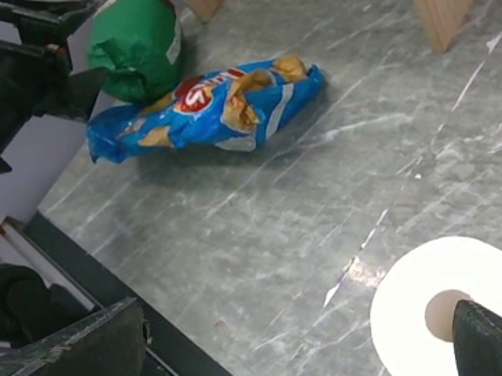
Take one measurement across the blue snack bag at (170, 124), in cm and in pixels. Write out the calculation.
Physical size ≈ 28.7 cm
Endpoints: (88, 144), (320, 90)
Size in pixels = sqrt((320 - 88)^2 + (144 - 90)^2) = 238 px
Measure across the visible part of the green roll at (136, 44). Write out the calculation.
Physical size ≈ 11.5 cm
Endpoints: (88, 44), (180, 44)
Size in pixels = 180 - 88 = 92 px
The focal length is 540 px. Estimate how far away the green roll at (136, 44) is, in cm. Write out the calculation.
Depth = focal length * physical size / size in pixels = 540 * 11.5 / 92 = 67.5 cm
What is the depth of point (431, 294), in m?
0.355
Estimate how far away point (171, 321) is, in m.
0.581
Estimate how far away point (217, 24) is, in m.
0.772
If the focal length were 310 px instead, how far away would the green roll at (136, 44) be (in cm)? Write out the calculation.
Depth = focal length * physical size / size in pixels = 310 * 11.5 / 92 = 38.8 cm
